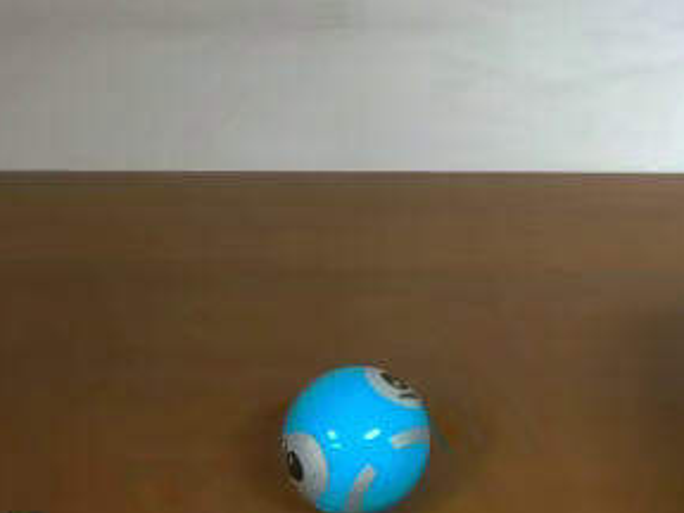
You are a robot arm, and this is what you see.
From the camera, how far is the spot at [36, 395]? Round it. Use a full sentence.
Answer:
Seen from the camera, the spot at [36, 395] lies at a depth of 42 centimetres.
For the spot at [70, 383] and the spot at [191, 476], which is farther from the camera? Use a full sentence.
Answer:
Checking the spot at [70, 383] against the spot at [191, 476], the farther from the camera turns out to be the spot at [70, 383].
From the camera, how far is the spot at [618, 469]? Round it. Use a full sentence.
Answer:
From where the picture was taken, the spot at [618, 469] is about 33 centimetres away.
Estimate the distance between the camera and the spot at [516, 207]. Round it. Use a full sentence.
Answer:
Along the camera's viewing axis, the spot at [516, 207] is 56 centimetres out.
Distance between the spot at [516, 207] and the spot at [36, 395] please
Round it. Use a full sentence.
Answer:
The direct distance between the spot at [516, 207] and the spot at [36, 395] works out to 34 centimetres.
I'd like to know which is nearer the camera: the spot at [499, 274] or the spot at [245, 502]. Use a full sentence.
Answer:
In this photo, of the spot at [499, 274] and the spot at [245, 502], the one closer to the camera is the spot at [245, 502].
